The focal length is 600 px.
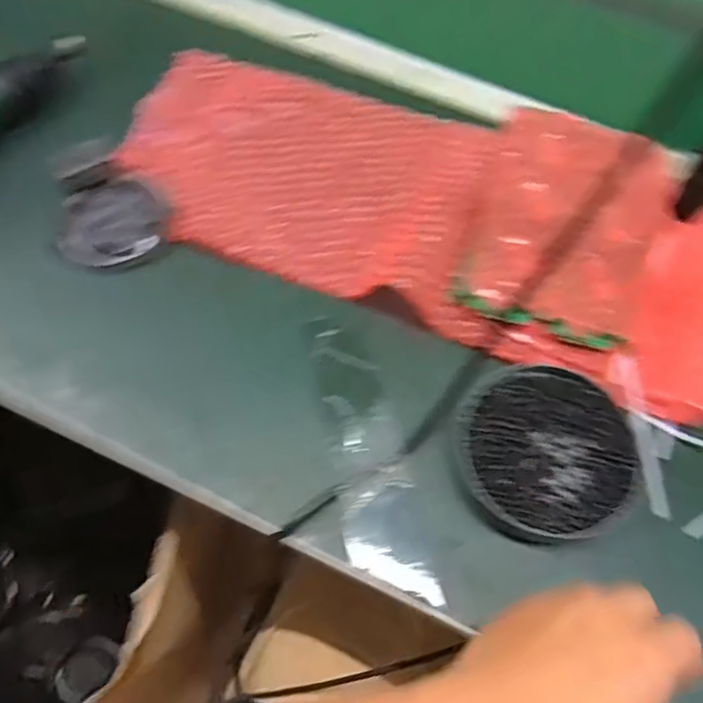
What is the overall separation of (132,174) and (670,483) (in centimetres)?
44.4

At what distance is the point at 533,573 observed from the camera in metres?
0.348

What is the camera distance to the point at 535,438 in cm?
38.2

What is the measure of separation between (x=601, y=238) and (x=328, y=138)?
0.775 ft

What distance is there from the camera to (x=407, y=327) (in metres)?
0.435

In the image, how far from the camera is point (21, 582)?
2.772ft

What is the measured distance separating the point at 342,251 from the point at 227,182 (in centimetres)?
11.2

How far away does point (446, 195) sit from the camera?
472mm

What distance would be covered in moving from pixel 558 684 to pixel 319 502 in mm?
177

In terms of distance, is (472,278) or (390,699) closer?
(390,699)

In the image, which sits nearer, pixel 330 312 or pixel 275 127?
pixel 330 312

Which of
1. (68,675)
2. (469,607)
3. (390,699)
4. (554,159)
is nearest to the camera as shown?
(390,699)

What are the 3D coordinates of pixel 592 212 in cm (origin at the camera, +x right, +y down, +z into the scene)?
(18.0, -10.2, 45.5)

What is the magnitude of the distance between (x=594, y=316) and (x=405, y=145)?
0.696 feet

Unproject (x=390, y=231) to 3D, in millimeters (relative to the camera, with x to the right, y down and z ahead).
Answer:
(29, -88, 455)

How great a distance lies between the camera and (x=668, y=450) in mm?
386

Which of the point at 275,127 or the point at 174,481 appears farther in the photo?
the point at 275,127

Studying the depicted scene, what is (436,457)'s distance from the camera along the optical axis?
375mm

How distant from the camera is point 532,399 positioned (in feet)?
1.294

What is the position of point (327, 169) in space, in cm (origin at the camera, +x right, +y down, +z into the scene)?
(-1.9, -14.4, 49.7)

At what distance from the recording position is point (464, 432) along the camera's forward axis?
1.238 ft

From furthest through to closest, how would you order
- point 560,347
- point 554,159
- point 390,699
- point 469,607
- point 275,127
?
point 275,127
point 554,159
point 560,347
point 469,607
point 390,699

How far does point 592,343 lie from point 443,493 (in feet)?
0.491
